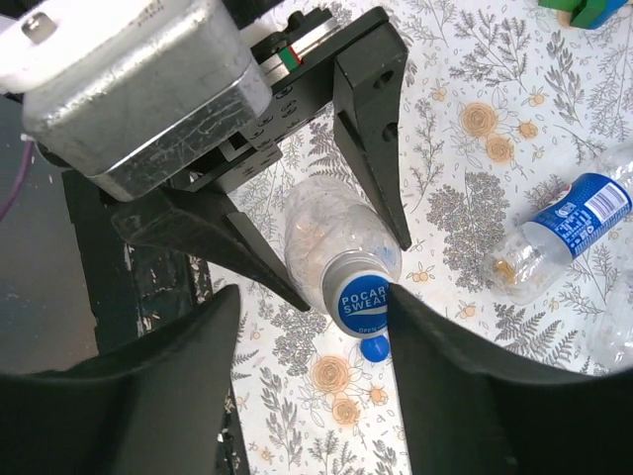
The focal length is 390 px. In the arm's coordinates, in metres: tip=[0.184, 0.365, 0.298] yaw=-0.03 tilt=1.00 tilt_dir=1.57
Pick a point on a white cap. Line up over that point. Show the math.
White cap: pixel (357, 279)
Going straight down, the gripper lands at: (317, 291)
Gap right in the picture ≈ 0.017 m
Gap up in the picture ≈ 0.006 m
Picture right, in the arm's axes = (cos(yaw), sin(yaw)) = (cos(-0.03), sin(-0.03)) = (1.000, -0.030)
Picture up, in the arm's axes = (-sin(yaw), cos(yaw)) = (0.030, 1.000)
Move = gap right × picture right + gap up × picture up = 0.017 × (1.000, -0.030) + 0.006 × (0.030, 1.000) = (0.017, 0.005) m
New position = tip + move = (0.184, 0.365) + (0.017, 0.005) = (0.201, 0.370) m
Length of the move = √(0.017² + 0.005²) = 0.018 m
Lined up already (within 0.02 m)? 0.018 < 0.02, so yes
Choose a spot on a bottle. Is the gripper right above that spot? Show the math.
Bottle: pixel (526, 262)
Going straight down, the gripper lands at: (317, 291)
Gap right in the picture ≈ 0.198 m
Gap up in the picture ≈ 0.030 m
Picture right, in the arm's axes = (cos(yaw), sin(yaw)) = (cos(-0.03), sin(-0.03)) = (1.000, -0.030)
Picture up, in the arm's axes = (-sin(yaw), cos(yaw)) = (0.030, 1.000)
Move = gap right × picture right + gap up × picture up = 0.198 × (1.000, -0.030) + 0.030 × (0.030, 1.000) = (0.199, 0.024) m
New position = tip + move = (0.184, 0.365) + (0.199, 0.024) = (0.383, 0.389) m
Length of the move = √(0.199² + 0.024²) = 0.200 m
Lined up (within 0.02 m)? 0.200 ≥ 0.02, so no
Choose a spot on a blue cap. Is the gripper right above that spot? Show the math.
Blue cap: pixel (374, 348)
Going straight down, the gripper lands at: (317, 291)
Gap right in the picture ≈ 0.046 m
Gap up in the picture ≈ -0.059 m
Picture right, in the arm's axes = (cos(yaw), sin(yaw)) = (cos(-0.03), sin(-0.03)) = (1.000, -0.030)
Picture up, in the arm's axes = (-sin(yaw), cos(yaw)) = (0.030, 1.000)
Move = gap right × picture right + gap up × picture up = 0.046 × (1.000, -0.030) + (-0.059) × (0.030, 1.000) = (0.044, -0.060) m
New position = tip + move = (0.184, 0.365) + (0.044, -0.060) = (0.228, 0.305) m
Length of the move = √(0.044² + (-0.060)²) = 0.074 m
Lined up (within 0.02 m)? 0.074 ≥ 0.02, so no
